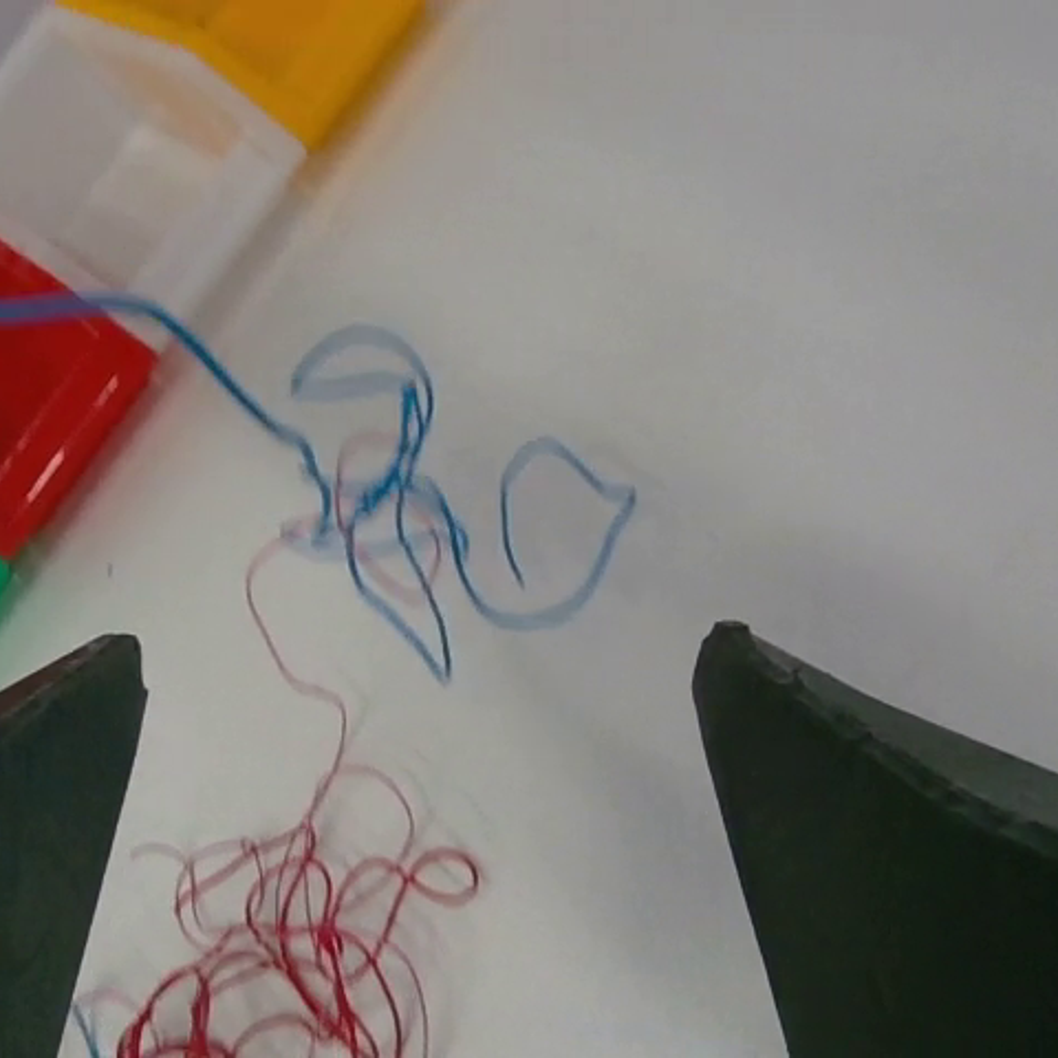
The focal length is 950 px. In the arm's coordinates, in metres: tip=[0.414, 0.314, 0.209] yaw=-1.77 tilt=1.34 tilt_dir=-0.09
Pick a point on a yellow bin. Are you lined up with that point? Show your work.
Yellow bin: pixel (298, 49)
Where the gripper would land, going straight down: (660, 804)
Offset right in the image ≈ -0.140 m
Offset up in the image ≈ 0.390 m
Image right, in the arm's axes = (cos(yaw), sin(yaw)) = (cos(-1.77), sin(-1.77)) = (-0.198, -0.980)
Image up, in the arm's axes = (-sin(yaw), cos(yaw)) = (0.980, -0.198)
Move = offset right · image right + offset up · image up = -0.140 · (-0.198, -0.980) + 0.390 · (0.980, -0.198) = (0.410, 0.060) m
New position = tip + move = (0.414, 0.314) + (0.410, 0.060) = (0.824, 0.374) m
Length of the move = √(0.410² + 0.060²) = 0.414 m
Lined up (within 0.02 m)? 0.414 ≥ 0.02, so no
